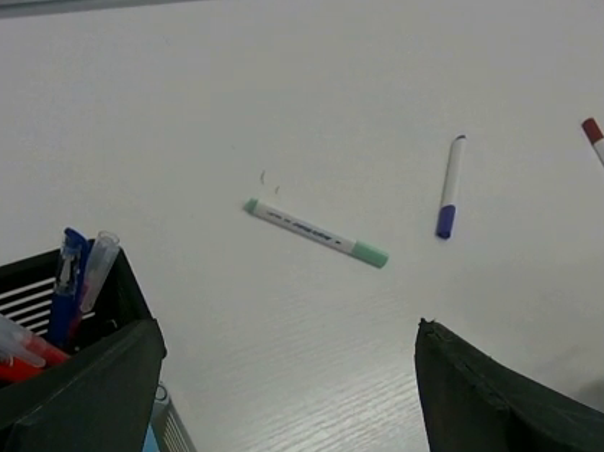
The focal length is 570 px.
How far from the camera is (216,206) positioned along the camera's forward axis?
0.456m

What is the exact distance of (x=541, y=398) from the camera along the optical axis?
0.089m

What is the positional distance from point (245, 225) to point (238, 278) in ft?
0.158

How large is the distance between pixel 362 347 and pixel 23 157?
0.972ft

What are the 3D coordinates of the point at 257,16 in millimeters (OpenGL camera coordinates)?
(-45, 211, -587)

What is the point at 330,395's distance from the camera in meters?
0.397

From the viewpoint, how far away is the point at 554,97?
0.649 meters

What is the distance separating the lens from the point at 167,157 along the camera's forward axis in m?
0.470

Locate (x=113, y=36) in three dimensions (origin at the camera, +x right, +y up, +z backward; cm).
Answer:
(-17.1, 17.1, -52.4)

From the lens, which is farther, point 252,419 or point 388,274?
point 388,274

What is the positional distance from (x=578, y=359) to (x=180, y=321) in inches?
13.05

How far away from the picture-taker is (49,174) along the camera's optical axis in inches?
17.08

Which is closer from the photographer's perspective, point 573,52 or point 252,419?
point 252,419

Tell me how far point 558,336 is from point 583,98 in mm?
326

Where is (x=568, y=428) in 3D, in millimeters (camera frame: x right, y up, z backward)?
(37, -28, -75)

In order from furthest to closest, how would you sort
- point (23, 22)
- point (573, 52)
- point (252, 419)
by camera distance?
1. point (573, 52)
2. point (23, 22)
3. point (252, 419)

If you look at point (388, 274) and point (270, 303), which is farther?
point (388, 274)

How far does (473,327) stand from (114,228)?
0.295 m

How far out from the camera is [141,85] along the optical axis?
0.502 meters

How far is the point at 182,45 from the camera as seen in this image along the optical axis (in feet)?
1.770

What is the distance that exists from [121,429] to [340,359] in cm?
30.8

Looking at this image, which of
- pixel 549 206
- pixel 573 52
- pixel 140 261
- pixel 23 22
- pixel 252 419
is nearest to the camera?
pixel 252 419

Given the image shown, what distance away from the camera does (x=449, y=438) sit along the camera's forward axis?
0.114 meters
